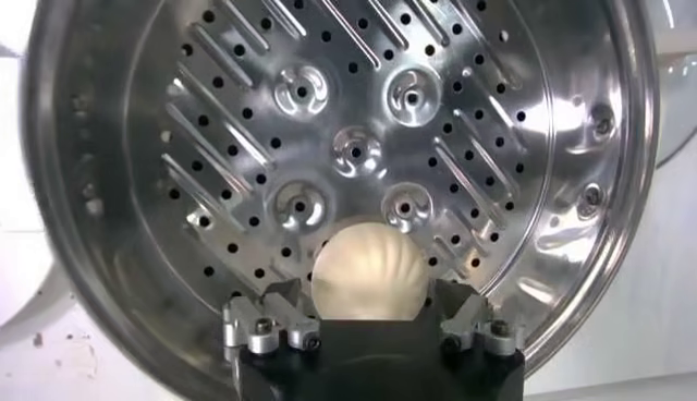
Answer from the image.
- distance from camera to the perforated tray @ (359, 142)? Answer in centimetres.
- Approximately 23 cm.
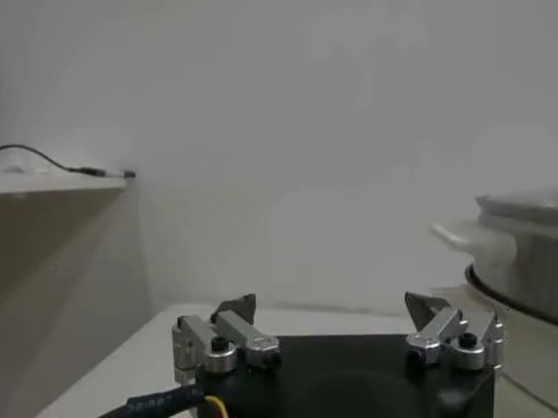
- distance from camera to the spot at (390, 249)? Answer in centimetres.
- Approximately 62 cm.
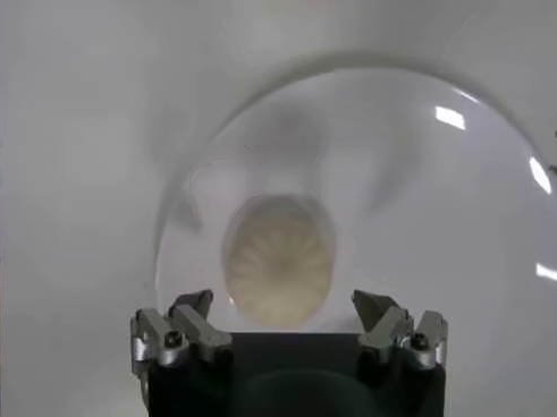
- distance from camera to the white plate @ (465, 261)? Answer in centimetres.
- Approximately 30 cm.
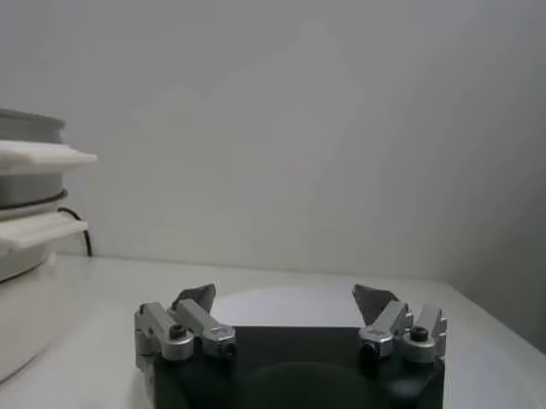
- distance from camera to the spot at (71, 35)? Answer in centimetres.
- Approximately 59 cm.
